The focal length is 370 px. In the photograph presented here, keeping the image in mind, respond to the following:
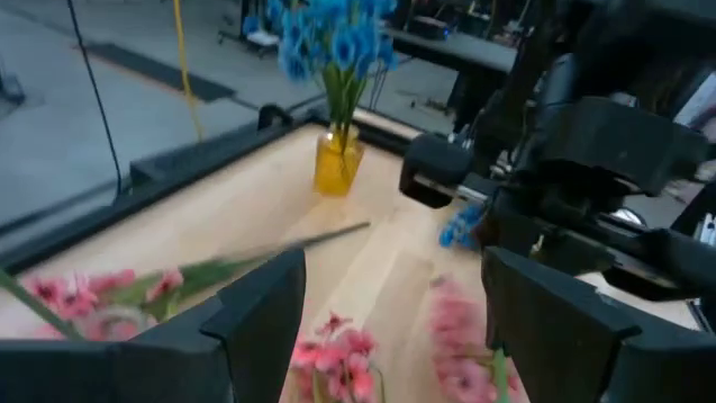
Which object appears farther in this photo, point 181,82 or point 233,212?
point 181,82

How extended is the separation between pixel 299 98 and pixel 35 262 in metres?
3.213

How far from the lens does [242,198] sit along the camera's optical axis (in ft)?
1.677

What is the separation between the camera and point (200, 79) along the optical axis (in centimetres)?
321.5

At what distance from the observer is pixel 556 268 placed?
0.209m

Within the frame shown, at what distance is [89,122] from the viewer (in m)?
2.233

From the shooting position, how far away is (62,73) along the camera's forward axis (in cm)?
268.9

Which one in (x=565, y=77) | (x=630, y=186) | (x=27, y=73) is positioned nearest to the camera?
(x=630, y=186)

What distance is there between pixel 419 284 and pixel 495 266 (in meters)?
0.366

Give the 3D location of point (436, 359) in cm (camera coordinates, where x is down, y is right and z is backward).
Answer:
(15.9, 7.9, -36.3)

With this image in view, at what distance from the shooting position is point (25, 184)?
1.660m

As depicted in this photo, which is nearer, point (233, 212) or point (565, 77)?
point (565, 77)

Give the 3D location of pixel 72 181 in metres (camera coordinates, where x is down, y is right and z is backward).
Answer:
(-0.095, -1.376, -1.748)

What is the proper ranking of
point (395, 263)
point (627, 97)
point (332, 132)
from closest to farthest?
point (627, 97) < point (395, 263) < point (332, 132)

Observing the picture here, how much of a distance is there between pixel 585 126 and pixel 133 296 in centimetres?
35.5

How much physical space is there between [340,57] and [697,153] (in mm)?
315

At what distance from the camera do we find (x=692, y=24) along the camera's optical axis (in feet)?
0.527

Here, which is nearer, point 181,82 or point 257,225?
point 257,225

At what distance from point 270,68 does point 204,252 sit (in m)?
3.919

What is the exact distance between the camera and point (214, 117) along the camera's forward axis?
8.757ft

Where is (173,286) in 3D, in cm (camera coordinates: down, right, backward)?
(7.5, -16.2, -31.9)

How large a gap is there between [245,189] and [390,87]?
3.955 m

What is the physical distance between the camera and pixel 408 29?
4.179 feet
